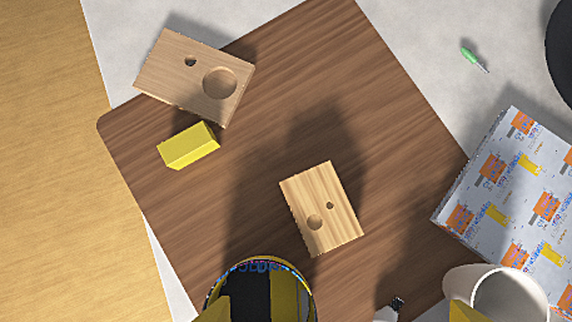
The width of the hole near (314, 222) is 1.4 cm.
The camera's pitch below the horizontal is 82°.
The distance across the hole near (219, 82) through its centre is 3.7 cm.
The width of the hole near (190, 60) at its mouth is 1.2 cm.
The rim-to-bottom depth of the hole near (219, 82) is 0.7 cm.
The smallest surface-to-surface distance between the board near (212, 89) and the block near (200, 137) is 0.6 cm.
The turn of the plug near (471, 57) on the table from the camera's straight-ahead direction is 38°.
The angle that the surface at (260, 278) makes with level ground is 0°.
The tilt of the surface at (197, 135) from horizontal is 0°.
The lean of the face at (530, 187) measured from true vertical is 90°.
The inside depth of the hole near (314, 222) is 0.4 cm.
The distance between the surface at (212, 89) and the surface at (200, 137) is 6.5 cm.
